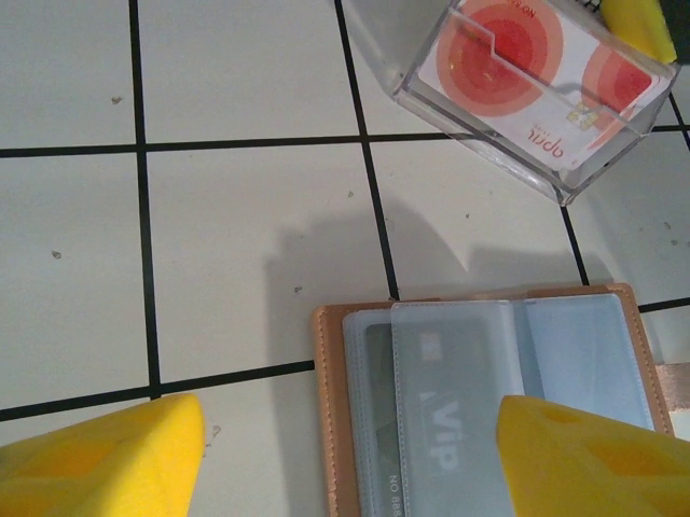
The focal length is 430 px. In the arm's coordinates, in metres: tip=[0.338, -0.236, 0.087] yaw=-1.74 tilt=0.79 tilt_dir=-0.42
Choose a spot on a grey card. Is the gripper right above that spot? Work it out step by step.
Grey card: at (453, 431)
Spot straight below the gripper: (299, 404)
Offset right in the image ≈ 0.059 m
Offset up in the image ≈ -0.010 m
Image right, in the arm's axes = (cos(yaw), sin(yaw)) = (cos(-1.74), sin(-1.74)) = (-0.168, -0.986)
Image up, in the arm's axes = (-sin(yaw), cos(yaw)) = (0.986, -0.168)
Move = offset right × image right + offset up × image up = 0.059 × (-0.168, -0.986) + (-0.010) × (0.986, -0.168) = (-0.020, -0.056) m
Goal = tip + move = (0.338, -0.236) + (-0.020, -0.056) = (0.318, -0.292) m
Distance to move = √((-0.020)² + (-0.056)²) = 0.059 m
Lined up (within 0.02 m)? 0.059 ≥ 0.02, so no
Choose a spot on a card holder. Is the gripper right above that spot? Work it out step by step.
Card holder: at (329, 409)
Spot straight below the gripper: (299, 404)
Offset right in the image ≈ 0.010 m
Offset up in the image ≈ -0.001 m
Image right, in the arm's axes = (cos(yaw), sin(yaw)) = (cos(-1.74), sin(-1.74)) = (-0.168, -0.986)
Image up, in the arm's axes = (-sin(yaw), cos(yaw)) = (0.986, -0.168)
Move = offset right × image right + offset up × image up = 0.010 × (-0.168, -0.986) + (-0.001) × (0.986, -0.168) = (-0.003, -0.010) m
Goal = tip + move = (0.338, -0.236) + (-0.003, -0.010) = (0.335, -0.246) m
Distance to move = √((-0.003)² + (-0.010)²) = 0.010 m
Lined up (within 0.02 m)? 0.010 < 0.02, so yes
